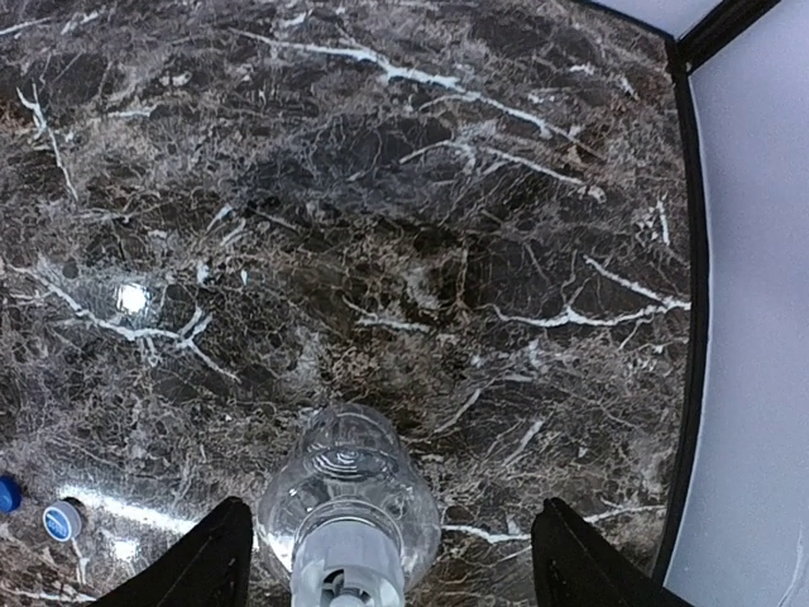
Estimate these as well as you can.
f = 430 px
The horizontal offset in the image from the tool tip to the white cap at pixel (x=60, y=517) is 0.254 m left.
Measured against the claw, the bottle at pixel (x=349, y=524) lies left.
The bottle at pixel (x=349, y=524) lies ahead of the gripper tips, along the gripper axis, by 0.020 m.
Seen from the wrist camera, the white cap at pixel (x=60, y=517) sits off the gripper axis vertically, at 0.159 m down.
